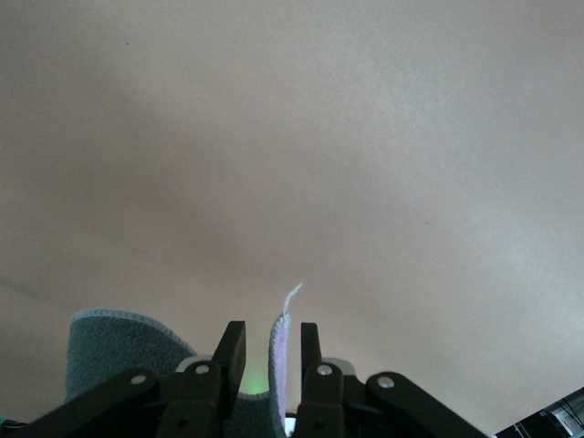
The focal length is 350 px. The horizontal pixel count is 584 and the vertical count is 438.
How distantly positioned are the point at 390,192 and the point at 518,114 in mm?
195

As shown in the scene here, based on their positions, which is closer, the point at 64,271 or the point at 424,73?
the point at 424,73

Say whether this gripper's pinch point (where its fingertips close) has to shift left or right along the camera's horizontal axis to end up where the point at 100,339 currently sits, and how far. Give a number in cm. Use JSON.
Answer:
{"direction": "left", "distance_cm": 8.7}

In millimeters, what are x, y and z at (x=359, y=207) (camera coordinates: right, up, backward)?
(91, 22, -501)

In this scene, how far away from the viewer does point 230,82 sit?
37.9cm

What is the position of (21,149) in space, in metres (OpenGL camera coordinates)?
(-0.293, 0.079, -0.376)

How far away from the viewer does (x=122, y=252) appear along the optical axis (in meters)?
0.469

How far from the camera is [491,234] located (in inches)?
22.97

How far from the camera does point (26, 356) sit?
21.30 inches

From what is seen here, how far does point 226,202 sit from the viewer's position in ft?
1.500

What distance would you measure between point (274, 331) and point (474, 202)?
46.5cm

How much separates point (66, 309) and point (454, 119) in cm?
59.7

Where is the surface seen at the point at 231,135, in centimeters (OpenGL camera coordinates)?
(-7.4, 10.2, -41.0)

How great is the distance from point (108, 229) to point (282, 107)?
0.878 feet

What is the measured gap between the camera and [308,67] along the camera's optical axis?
38.5 centimetres

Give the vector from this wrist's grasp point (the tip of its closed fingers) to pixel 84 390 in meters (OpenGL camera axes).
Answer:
(-0.092, -0.019, -0.006)

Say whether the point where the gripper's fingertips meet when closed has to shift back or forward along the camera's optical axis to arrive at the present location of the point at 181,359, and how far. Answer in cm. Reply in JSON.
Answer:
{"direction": "forward", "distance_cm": 2.1}

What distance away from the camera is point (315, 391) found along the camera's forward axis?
106mm

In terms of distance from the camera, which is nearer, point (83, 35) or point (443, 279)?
point (83, 35)

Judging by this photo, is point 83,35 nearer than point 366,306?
Yes

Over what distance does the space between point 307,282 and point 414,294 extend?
0.207m

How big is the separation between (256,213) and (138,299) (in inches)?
8.79

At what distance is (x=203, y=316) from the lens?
56.1 centimetres

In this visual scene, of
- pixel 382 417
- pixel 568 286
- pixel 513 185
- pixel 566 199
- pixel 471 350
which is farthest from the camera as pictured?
pixel 471 350

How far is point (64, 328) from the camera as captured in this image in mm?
523

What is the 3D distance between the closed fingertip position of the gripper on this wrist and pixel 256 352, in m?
0.501

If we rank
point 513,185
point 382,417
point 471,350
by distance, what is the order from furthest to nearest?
point 471,350 → point 513,185 → point 382,417
